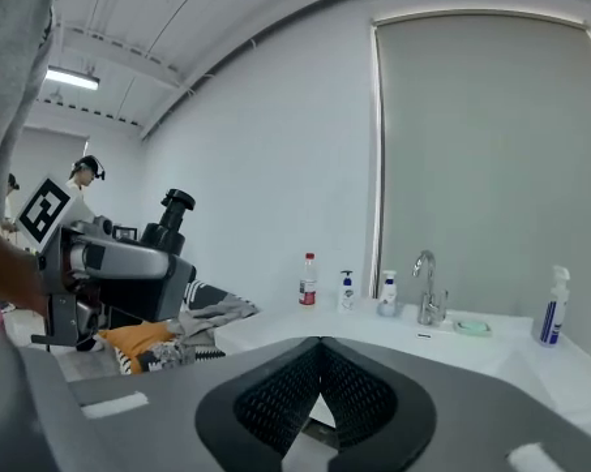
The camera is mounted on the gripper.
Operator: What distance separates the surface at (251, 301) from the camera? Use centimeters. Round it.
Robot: I'd estimate 115 cm.
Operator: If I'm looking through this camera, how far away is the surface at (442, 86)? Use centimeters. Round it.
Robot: Roughly 68 cm.
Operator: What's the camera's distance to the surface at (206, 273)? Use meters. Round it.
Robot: Looks like 1.46 m.
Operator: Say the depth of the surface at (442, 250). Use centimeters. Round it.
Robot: The surface at (442, 250) sits about 72 cm away.
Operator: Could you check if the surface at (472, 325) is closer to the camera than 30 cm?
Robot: No.
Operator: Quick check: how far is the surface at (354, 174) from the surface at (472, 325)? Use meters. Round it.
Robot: Close to 0.73 m.
